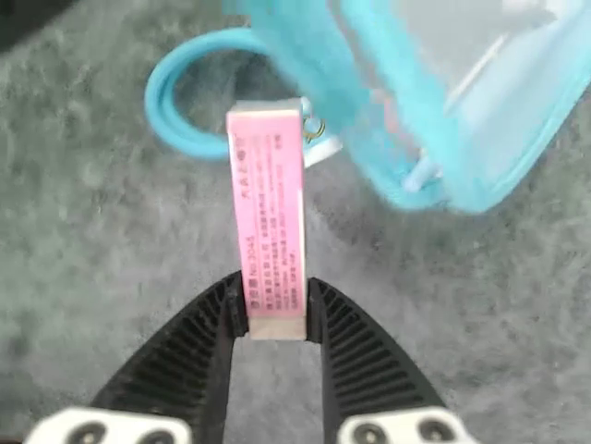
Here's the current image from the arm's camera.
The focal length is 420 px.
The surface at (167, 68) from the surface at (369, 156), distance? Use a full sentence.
The estimated distance from the surface at (369, 156) to the surface at (167, 68) is 9.0 centimeters.
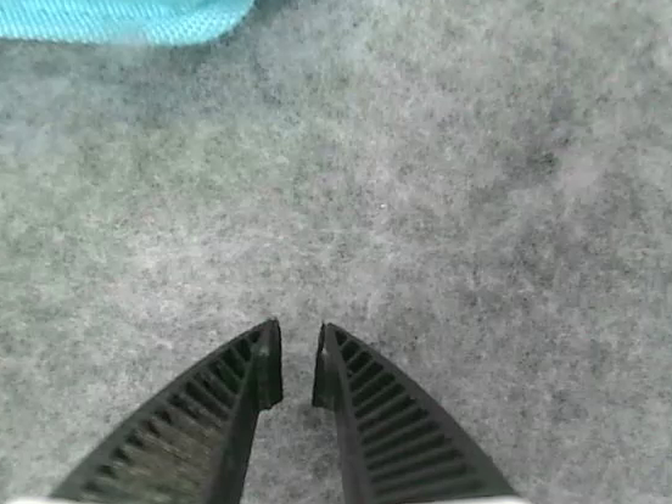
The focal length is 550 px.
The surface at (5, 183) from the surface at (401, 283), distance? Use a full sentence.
The estimated distance from the surface at (401, 283) to the surface at (5, 183) is 10.1 centimeters.
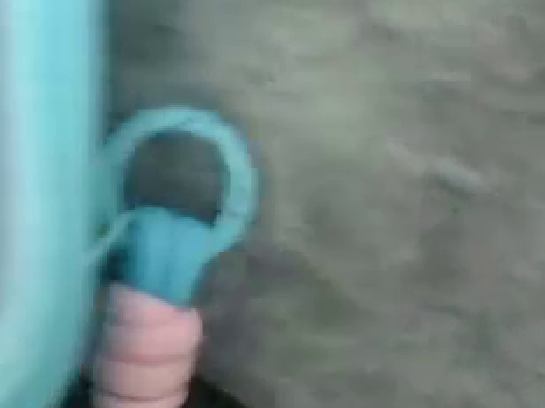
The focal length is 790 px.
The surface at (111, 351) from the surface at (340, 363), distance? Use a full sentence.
The estimated distance from the surface at (340, 363) to the surface at (111, 351) is 3.7 centimeters.
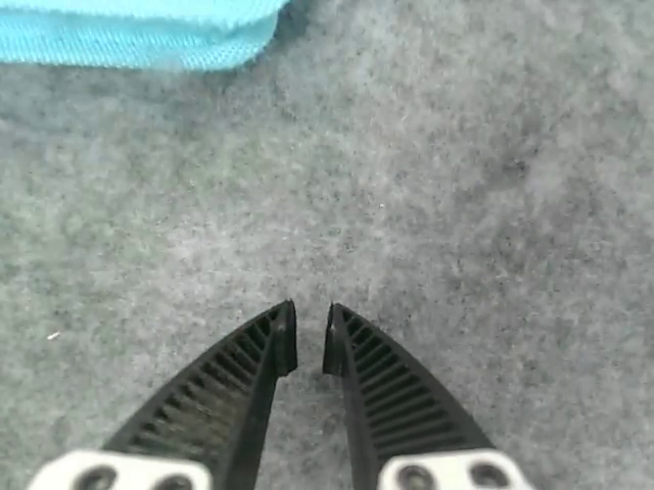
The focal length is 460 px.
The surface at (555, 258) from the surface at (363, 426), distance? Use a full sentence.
The estimated distance from the surface at (363, 426) to the surface at (555, 258) is 9.6 centimeters.
